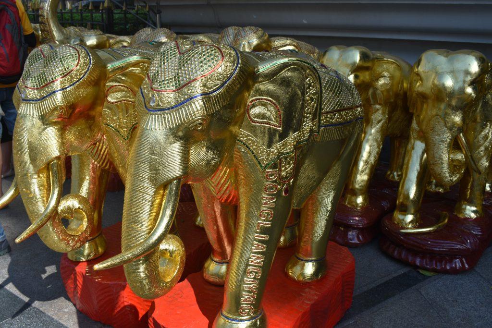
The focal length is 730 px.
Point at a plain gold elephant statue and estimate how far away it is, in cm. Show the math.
Pixel: (378, 112)
Edges: (367, 205), (371, 52)
Apparent size = sqrt((371 - 367)**2 + (205 - 52)**2) = 153 px
True size ~ 68.3 cm
Depth = focal length * true size / apparent size = 730 * 68.3 / 153 = 325.9 cm
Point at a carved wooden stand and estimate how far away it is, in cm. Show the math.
Pixel: (367, 216)
Edges: (339, 243), (391, 181)
Apparent size = sqrt((391 - 339)**2 + (243 - 181)**2) = 81 px
True size ~ 36.7 cm
Depth = focal length * true size / apparent size = 730 * 36.7 / 81 = 330.8 cm
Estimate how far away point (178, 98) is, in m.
2.04
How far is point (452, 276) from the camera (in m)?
3.04
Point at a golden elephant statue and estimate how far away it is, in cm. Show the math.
Pixel: (447, 134)
Edges: (431, 231), (460, 51)
Apparent size = sqrt((460 - 431)**2 + (231 - 51)**2) = 182 px
True size ~ 75.4 cm
Depth = focal length * true size / apparent size = 730 * 75.4 / 182 = 302.4 cm
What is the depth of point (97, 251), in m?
2.77
